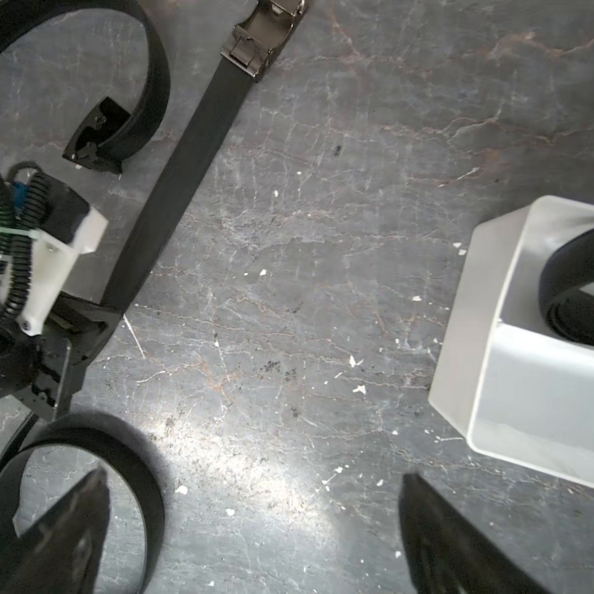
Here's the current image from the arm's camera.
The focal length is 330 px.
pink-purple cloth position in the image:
Not in view.
